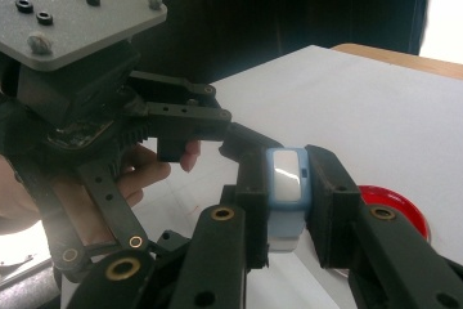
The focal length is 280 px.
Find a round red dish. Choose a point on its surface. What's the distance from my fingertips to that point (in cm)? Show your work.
Where the fingertips would meet: pixel (282, 170), depth ≈ 11.2 cm
Round red dish: pixel (376, 195), depth ≈ 22.1 cm
Forward = object depth − fingertip depth = 22.1 − 11.2 = 10.9 cm
Right of the fingertips ≈ 8.3 cm
Down from the fingertips ≈ 2.6 cm
Distance = √(forward² + right² + down²) = √(10.9² + 8.3² + 2.6²) = 13.9 cm
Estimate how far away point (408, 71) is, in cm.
41.7
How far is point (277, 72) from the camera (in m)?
0.498
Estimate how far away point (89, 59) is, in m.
0.104
